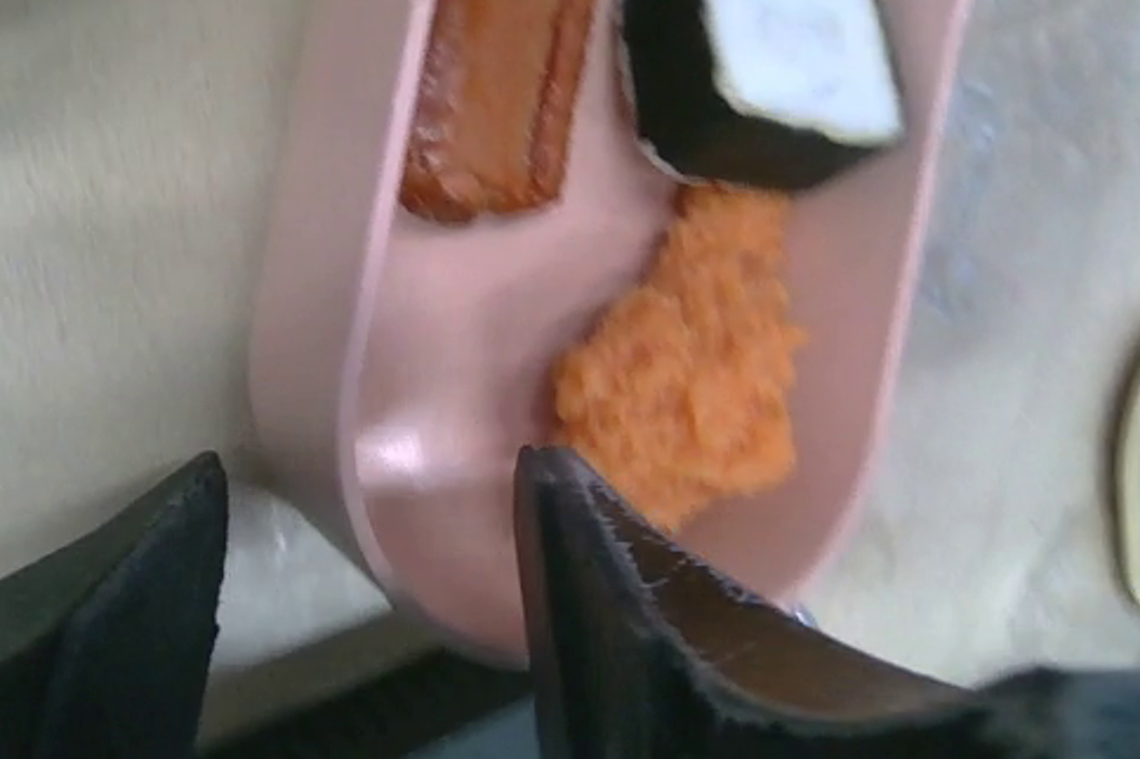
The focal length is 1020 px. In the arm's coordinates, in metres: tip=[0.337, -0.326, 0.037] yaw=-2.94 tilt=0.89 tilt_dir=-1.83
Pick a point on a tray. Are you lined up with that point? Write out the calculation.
Tray: pixel (415, 317)
Spot straight below the gripper: (328, 434)
Offset right in the image ≈ 0.015 m
Offset up in the image ≈ 0.018 m
Image right, in the arm's axes = (cos(yaw), sin(yaw)) = (cos(-2.94), sin(-2.94)) = (-0.980, -0.200)
Image up, in the arm's axes = (-sin(yaw), cos(yaw)) = (0.200, -0.980)
Move = offset right * image right + offset up * image up = 0.015 * (-0.980, -0.200) + 0.018 * (0.200, -0.980) = (-0.011, -0.021) m
New position = tip + move = (0.337, -0.326) + (-0.011, -0.021) = (0.326, -0.347) m
Distance to move = sqrt((-0.011)^2 + (-0.021)^2) = 0.024 m
Lined up (within 0.02 m)? 0.024 >= 0.02, so no
